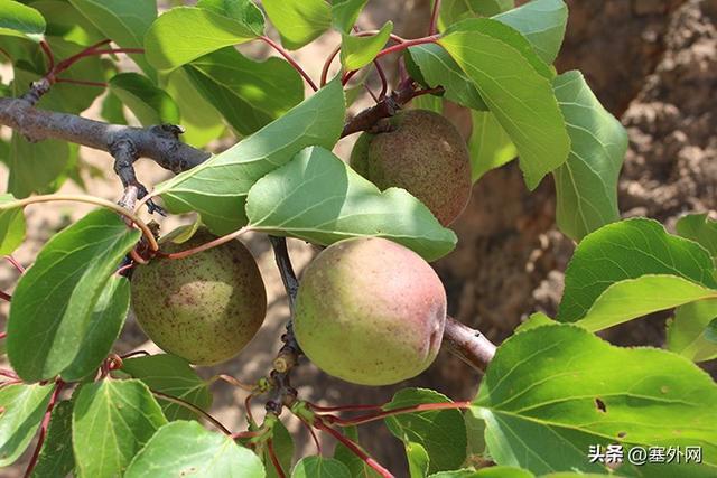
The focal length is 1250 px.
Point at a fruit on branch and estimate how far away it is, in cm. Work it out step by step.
Pixel: (370, 311)
Edges: (299, 286), (441, 337)
Apparent size = √((441 - 299)² + (337 - 286)²) = 151 px
Physical size ≈ 4.2 cm
Distance from the camera = focal length · physical size / apparent size = 1250 · 4.2 / 151 = 34.8 cm
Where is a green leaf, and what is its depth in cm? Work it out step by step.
Pixel: (341, 207)
Edges: (253, 187), (455, 236)
Apparent size = √((455 - 253)² + (236 - 187)²) = 208 px
Physical size ≈ 6.0 cm
Distance from the camera = focal length · physical size / apparent size = 1250 · 6.0 / 208 = 36.1 cm
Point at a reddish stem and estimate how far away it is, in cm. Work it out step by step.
Pixel: (394, 413)
Edges: (322, 418), (469, 402)
Apparent size = √((469 - 322)² + (418 - 402)²) = 148 px
Physical size ≈ 4.3 cm
Distance from the camera = focal length · physical size / apparent size = 1250 · 4.3 / 148 = 36.3 cm
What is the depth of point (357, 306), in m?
0.342
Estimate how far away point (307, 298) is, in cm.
35.2
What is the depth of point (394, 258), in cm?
35.0
